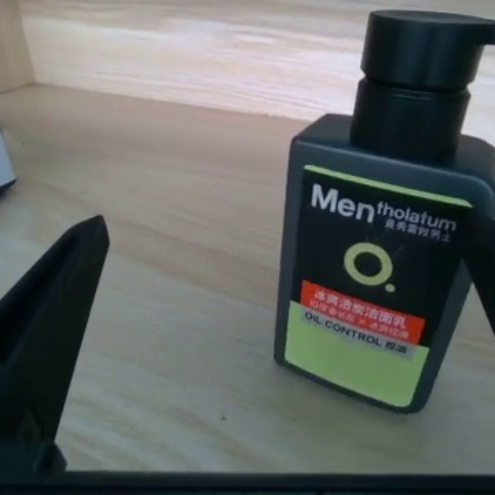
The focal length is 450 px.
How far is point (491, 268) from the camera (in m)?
0.10
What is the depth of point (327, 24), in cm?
40.3
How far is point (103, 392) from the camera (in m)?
0.18
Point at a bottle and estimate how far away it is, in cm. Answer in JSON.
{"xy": [388, 179], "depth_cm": 13.3}
